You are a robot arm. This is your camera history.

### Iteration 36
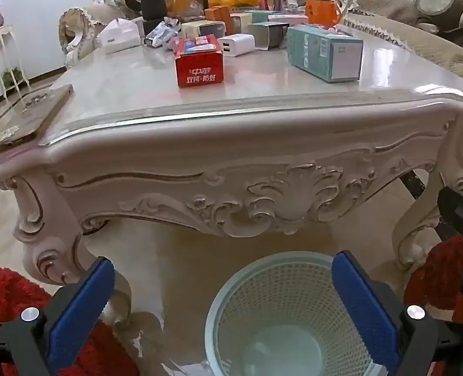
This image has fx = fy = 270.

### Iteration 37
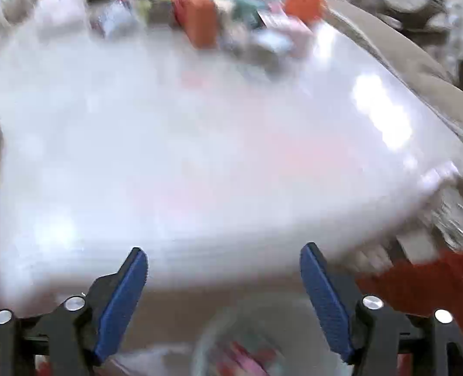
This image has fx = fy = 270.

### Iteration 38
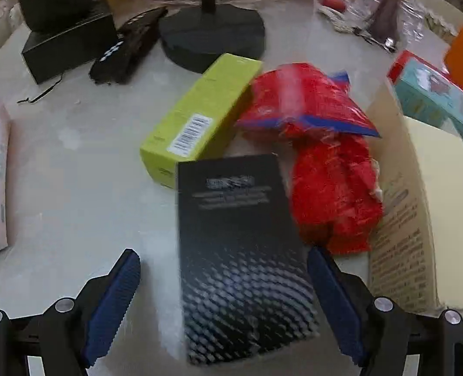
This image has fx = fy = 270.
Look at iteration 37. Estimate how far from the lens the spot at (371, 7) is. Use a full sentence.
Looking through the camera, the spot at (371, 7) is about 122.9 centimeters away.
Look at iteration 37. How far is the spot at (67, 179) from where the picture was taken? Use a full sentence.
The camera is separated from the spot at (67, 179) by 16.5 centimeters.
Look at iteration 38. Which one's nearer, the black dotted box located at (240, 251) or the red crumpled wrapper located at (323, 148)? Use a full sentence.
The black dotted box located at (240, 251) and the red crumpled wrapper located at (323, 148) differ in depth, and the closer of them is the black dotted box.
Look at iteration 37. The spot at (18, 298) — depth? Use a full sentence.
The distance from the camera to the spot at (18, 298) comes out to 11.6 centimeters.
